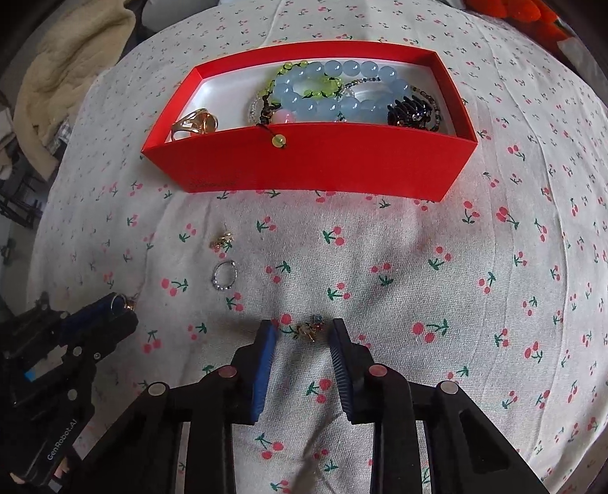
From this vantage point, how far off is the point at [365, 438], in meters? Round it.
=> approx. 0.09 meters
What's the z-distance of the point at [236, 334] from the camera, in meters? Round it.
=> approx. 0.12 meters
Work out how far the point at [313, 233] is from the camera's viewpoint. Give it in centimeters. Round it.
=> approx. 13 centimeters
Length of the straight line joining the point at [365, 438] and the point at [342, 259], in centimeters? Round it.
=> approx. 10 centimeters
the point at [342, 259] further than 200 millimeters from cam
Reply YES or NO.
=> NO
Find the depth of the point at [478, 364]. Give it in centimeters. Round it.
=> approx. 9 centimeters
